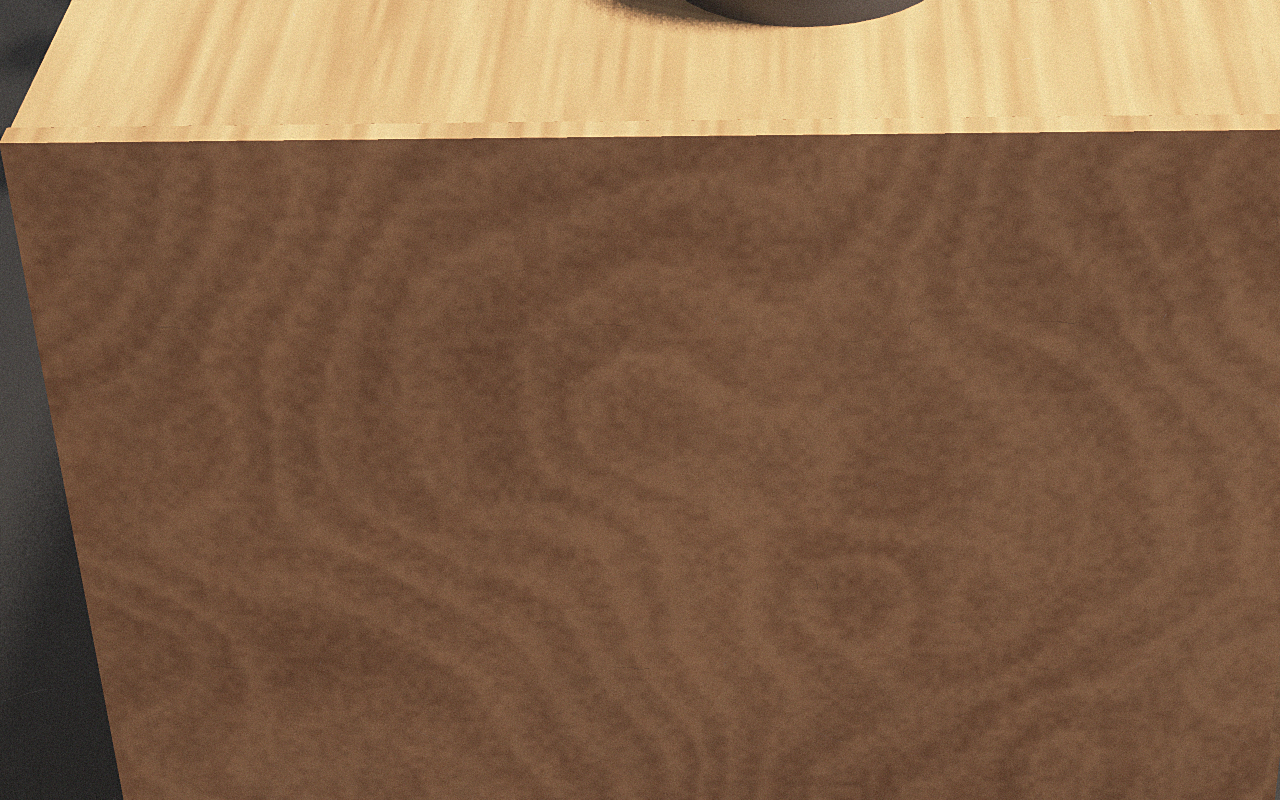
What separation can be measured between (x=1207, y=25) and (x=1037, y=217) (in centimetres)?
6.4

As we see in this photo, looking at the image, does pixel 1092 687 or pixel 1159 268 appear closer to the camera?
pixel 1159 268

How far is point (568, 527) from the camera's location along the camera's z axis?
0.628 meters

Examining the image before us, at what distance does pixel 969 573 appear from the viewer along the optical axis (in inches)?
24.78

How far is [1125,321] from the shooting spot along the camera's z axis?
0.590m

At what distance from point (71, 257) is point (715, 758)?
0.192m

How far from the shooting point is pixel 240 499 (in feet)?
2.059

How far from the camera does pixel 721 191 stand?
0.577 meters

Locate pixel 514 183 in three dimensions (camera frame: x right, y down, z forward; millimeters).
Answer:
(-26, -44, 579)

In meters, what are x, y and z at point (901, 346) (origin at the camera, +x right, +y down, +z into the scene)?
(0.055, -0.011, 0.596)

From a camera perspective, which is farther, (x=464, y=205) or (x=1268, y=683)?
(x=1268, y=683)

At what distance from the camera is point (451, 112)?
584 millimetres

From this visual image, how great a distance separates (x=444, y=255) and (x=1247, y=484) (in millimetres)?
181

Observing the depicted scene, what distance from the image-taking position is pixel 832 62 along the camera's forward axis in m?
0.595

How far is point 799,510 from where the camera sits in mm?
622

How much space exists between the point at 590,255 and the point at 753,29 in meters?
0.065

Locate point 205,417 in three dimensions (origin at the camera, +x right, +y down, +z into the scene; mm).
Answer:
(-95, 4, 615)

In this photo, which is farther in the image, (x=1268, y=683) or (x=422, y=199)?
(x=1268, y=683)

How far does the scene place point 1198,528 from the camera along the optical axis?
24.38 inches

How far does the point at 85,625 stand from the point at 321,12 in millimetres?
487

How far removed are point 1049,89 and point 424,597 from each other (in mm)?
182
